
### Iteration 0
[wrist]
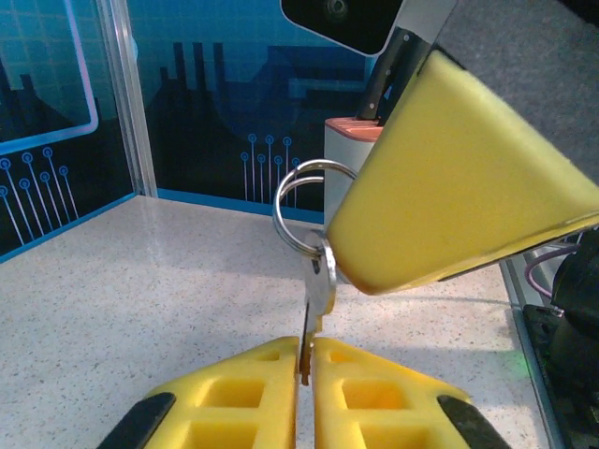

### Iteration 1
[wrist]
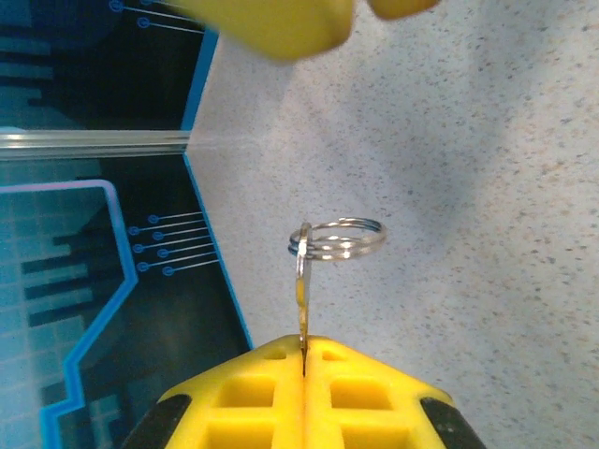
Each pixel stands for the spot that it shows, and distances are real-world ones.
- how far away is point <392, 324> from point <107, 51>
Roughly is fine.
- 59cm
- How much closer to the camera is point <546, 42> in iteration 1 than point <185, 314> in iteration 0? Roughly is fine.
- 24cm
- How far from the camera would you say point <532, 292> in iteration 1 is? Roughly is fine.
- 23cm
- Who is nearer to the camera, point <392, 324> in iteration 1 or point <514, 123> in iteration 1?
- point <514, 123> in iteration 1
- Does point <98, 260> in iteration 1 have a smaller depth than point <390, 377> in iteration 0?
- no
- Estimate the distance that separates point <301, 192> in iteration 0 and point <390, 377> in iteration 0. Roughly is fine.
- 67cm
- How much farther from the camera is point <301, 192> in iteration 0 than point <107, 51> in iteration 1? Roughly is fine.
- 16cm
